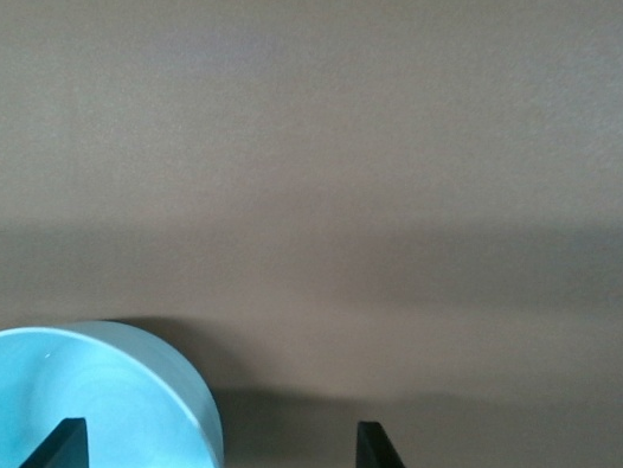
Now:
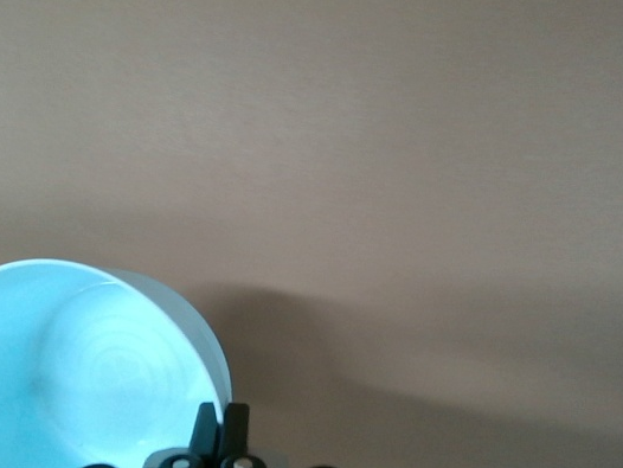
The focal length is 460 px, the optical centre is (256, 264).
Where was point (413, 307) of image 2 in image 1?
[95, 237]
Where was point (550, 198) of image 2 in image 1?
[199, 78]
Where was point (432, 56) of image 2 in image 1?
out of view
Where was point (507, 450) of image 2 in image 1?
[228, 380]
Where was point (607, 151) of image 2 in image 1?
[240, 10]
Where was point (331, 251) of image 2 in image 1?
out of view
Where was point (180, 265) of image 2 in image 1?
out of view
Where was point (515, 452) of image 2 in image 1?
[237, 380]
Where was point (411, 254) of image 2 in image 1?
[77, 175]
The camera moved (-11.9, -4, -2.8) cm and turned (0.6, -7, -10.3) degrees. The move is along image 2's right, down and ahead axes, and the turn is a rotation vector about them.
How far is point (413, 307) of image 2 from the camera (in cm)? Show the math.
In image 1: (95, 237)
Lens distortion: small
Corrected for the turn = (95, 237) rotated by (-0.6, 7, 10.3) degrees = (162, 220)
Shift in x = 162 − 413 = -251 px
Pixels from centre = 162 − 256 = -94 px
Depth = (focal length × move right − pixels from centre × move ahead) / shift = (460 × (-11.9) − (-94) × (-2.8)) / (-251) = (-5474 − 263.2) / (-251) = -5737.2 / (-251) = 22.9 cm
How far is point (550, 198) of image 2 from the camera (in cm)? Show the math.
In image 1: (199, 78)
Lens distortion: small
Corrected for the turn = (199, 78) rotated by (-0.6, 7, 10.3) degrees = (289, 82)
Shift in x = 289 − 550 = -261 px
Pixels from centre = 289 − 256 = 33 px
Depth = (focal length × move right − pixels from centre × move ahead) / shift = (460 × (-11.9) − 33 × (-2.8)) / (-261) = (-5474 − (-92.4)) / (-261) = -5381.6 / (-261) = 20.6 cm
